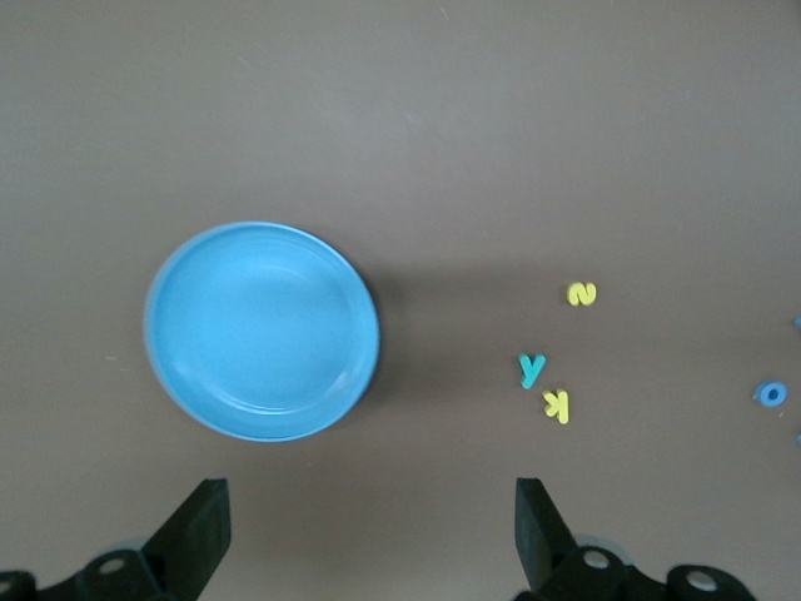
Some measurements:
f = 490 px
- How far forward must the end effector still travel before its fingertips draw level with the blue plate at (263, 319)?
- 27.3 centimetres.
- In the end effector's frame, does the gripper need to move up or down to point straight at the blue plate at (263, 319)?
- Up.
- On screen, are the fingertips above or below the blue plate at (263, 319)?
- Below.
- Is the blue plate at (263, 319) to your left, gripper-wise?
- Yep.
